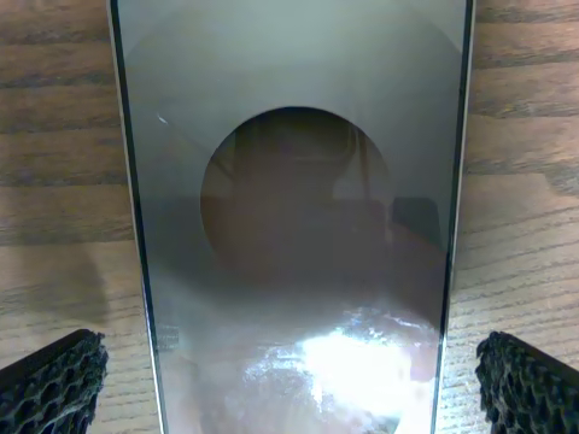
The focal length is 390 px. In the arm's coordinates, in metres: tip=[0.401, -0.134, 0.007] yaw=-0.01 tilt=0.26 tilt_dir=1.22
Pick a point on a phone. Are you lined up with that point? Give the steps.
Phone: at (294, 391)
Spot straight below the gripper: (289, 332)
Error right in the image ≈ 0.002 m
Error up in the image ≈ -0.018 m
Image right, in the arm's axes = (cos(yaw), sin(yaw)) = (cos(-0.01), sin(-0.01)) = (1.000, -0.010)
Image up, in the arm's axes = (-sin(yaw), cos(yaw)) = (0.010, 1.000)
Move = error right × image right + error up × image up = 0.002 × (1.000, -0.010) + (-0.018) × (0.010, 1.000) = (0.002, -0.018) m
Goal = tip + move = (0.401, -0.134) + (0.002, -0.018) = (0.403, -0.152) m
Distance to move = √(0.002² + (-0.018)²) = 0.018 m
Lined up (within 0.02 m)? 0.018 < 0.02, so yes
